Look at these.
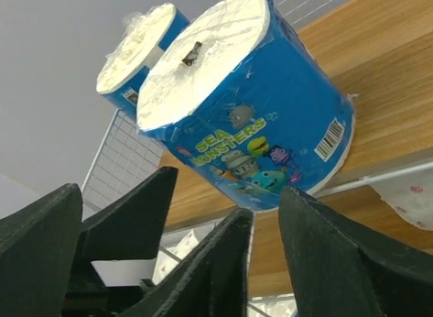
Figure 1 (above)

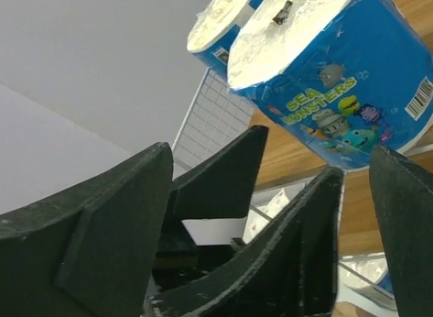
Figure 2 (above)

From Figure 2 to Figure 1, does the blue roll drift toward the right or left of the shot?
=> Left.
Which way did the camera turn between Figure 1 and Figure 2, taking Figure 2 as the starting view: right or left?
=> Right.
